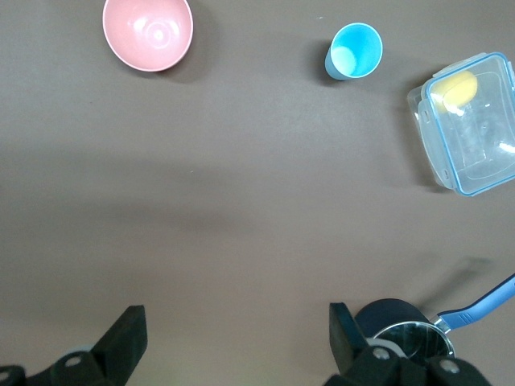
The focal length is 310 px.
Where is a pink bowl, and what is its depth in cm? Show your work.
Location: (149, 32)
Edge pixels: (105, 35), (191, 35)
Apparent size = 191 - 105 = 86 px
Actual size ≈ 12.9 cm
Depth = focal length · actual size / apparent size = 310 · 12.9 / 86 = 46.5 cm
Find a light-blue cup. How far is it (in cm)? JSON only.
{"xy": [355, 54], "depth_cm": 51.6}
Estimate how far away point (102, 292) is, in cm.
59.7
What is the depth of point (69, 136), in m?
0.540
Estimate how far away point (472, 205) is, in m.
0.580
